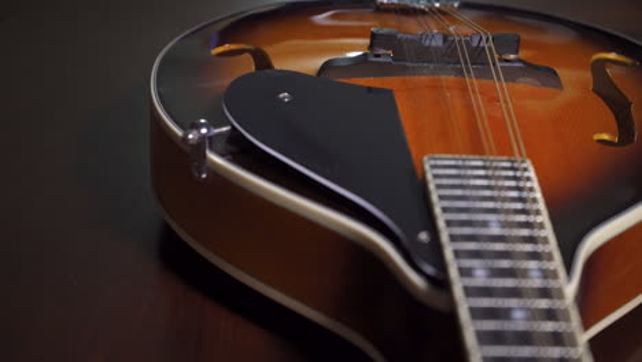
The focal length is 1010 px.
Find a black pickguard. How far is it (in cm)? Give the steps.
Pixel: (339, 147)
Opposite edges: (243, 76), (441, 254)
Span in pixels = sqrt((441 - 243)^2 + (254 - 76)^2) = 266 px
Actual span ≈ 10.6 cm
Depth = focal length * actual span / span in pixels = 1010 * 10.6 / 266 = 40.2 cm
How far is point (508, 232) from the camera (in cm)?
35.6
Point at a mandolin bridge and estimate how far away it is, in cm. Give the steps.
Pixel: (439, 59)
Opposite edges: (329, 59), (554, 70)
Span in pixels = sqrt((554 - 329)^2 + (70 - 59)^2) = 225 px
Actual span ≈ 11.1 cm
Depth = focal length * actual span / span in pixels = 1010 * 11.1 / 225 = 49.8 cm
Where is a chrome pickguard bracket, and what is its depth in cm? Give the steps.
Pixel: (200, 146)
Opposite edges: (196, 178), (205, 119)
Span in pixels = sqrt((205 - 196)^2 + (178 - 119)^2) = 60 px
Actual span ≈ 2.3 cm
Depth = focal length * actual span / span in pixels = 1010 * 2.3 / 60 = 38.7 cm
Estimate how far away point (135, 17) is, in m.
0.706
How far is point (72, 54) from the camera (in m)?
0.641
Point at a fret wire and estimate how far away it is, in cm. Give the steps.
Pixel: (516, 303)
Opposite edges: (467, 302), (567, 303)
Span in pixels = sqrt((567 - 467)^2 + (303 - 302)^2) = 100 px
Actual span ≈ 3.3 cm
Depth = focal length * actual span / span in pixels = 1010 * 3.3 / 100 = 33.3 cm
